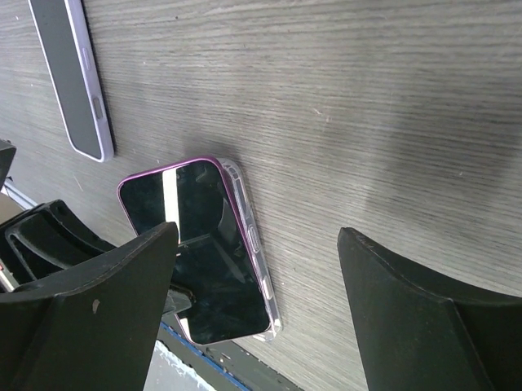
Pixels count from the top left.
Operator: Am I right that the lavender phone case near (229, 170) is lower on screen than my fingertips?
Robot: no
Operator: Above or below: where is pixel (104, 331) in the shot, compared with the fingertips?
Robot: below
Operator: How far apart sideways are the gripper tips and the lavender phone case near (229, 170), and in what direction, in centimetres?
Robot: 1.8 cm to the left
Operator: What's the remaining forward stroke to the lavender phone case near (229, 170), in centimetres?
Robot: 6.0 cm
